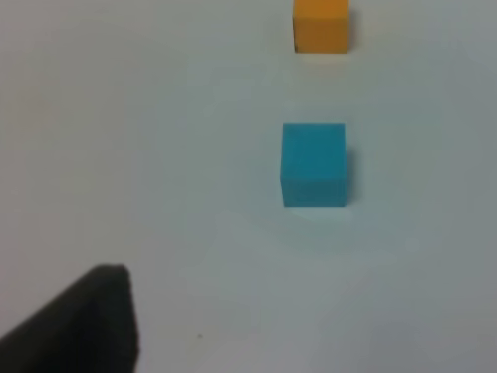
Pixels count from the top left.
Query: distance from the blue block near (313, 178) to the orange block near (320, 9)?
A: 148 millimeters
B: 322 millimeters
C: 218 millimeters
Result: A
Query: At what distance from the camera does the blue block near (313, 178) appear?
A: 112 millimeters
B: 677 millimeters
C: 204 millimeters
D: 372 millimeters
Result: D
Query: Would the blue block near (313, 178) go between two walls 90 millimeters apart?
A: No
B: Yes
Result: B
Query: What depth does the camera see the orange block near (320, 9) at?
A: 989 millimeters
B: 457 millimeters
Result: B
